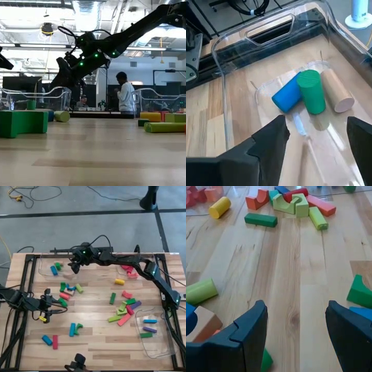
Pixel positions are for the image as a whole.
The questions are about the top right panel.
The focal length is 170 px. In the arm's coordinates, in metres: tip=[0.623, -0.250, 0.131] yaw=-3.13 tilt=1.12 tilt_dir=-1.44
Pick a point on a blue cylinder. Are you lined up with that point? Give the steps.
Blue cylinder: at (287, 95)
Where the gripper would land if lowered vertically: (334, 176)
Error right in the image ~ -0.052 m
Error up in the image ~ 0.103 m
Image right, in the arm's axes = (cos(yaw), sin(yaw)) = (cos(-3.13), sin(-3.13)) = (-1.000, -0.012)
Image up, in the arm's axes = (-sin(yaw), cos(yaw)) = (0.012, -1.000)
Move = error right * image right + error up * image up = -0.052 * (-1.000, -0.012) + 0.103 * (0.012, -1.000) = (0.053, -0.102) m
Goal = tip + move = (0.623, -0.250) + (0.053, -0.102) = (0.676, -0.352) m
Distance to move = sqrt(0.053**2 + (-0.102)**2) = 0.115 m
Lined up (within 0.02 m)? 0.115 >= 0.02, so no
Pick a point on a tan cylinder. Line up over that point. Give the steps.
Tan cylinder: at (336, 93)
Where the gripper would land if lowered vertically: (334, 176)
Error right in the image ~ 0.016 m
Error up in the image ~ 0.092 m
Image right, in the arm's axes = (cos(yaw), sin(yaw)) = (cos(-3.13), sin(-3.13)) = (-1.000, -0.012)
Image up, in the arm's axes = (-sin(yaw), cos(yaw)) = (0.012, -1.000)
Move = error right * image right + error up * image up = 0.016 * (-1.000, -0.012) + 0.092 * (0.012, -1.000) = (-0.015, -0.092) m
Goal = tip + move = (0.623, -0.250) + (-0.015, -0.092) = (0.608, -0.342) m
Distance to move = sqrt((-0.015)**2 + (-0.092)**2) = 0.093 m
Lined up already (within 0.02 m)? 0.093 >= 0.02, so no
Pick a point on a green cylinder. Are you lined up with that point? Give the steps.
Green cylinder: at (312, 92)
Where the gripper would land if lowered vertically: (334, 176)
Error right in the image ~ -0.011 m
Error up in the image ~ 0.080 m
Image right, in the arm's axes = (cos(yaw), sin(yaw)) = (cos(-3.13), sin(-3.13)) = (-1.000, -0.012)
Image up, in the arm's axes = (-sin(yaw), cos(yaw)) = (0.012, -1.000)
Move = error right * image right + error up * image up = -0.011 * (-1.000, -0.012) + 0.080 * (0.012, -1.000) = (0.012, -0.080) m
Goal = tip + move = (0.623, -0.250) + (0.012, -0.080) = (0.635, -0.330) m
Distance to move = sqrt(0.012**2 + (-0.080)**2) = 0.081 m
Lined up (within 0.02 m)? 0.081 >= 0.02, so no
